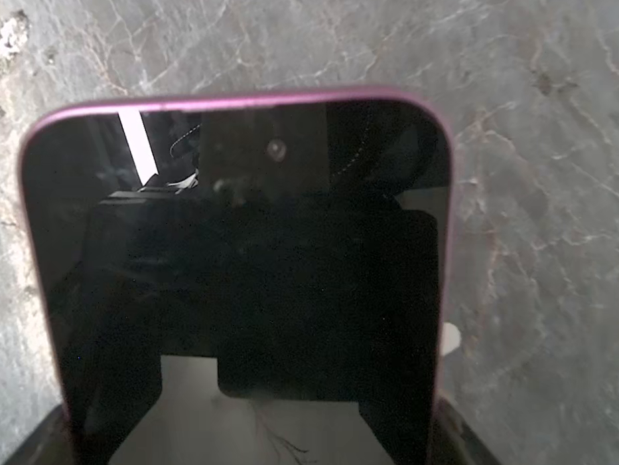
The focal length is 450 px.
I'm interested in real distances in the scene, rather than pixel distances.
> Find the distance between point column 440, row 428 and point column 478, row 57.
4.0 inches
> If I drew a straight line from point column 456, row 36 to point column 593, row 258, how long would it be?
3.2 inches
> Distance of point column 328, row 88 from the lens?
5.3 inches
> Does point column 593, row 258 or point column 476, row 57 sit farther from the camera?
Point column 593, row 258
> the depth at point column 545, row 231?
6.3 inches
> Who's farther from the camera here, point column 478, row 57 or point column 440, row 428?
Point column 478, row 57
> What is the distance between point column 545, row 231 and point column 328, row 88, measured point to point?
3.3 inches
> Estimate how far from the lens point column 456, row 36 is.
5.5 inches
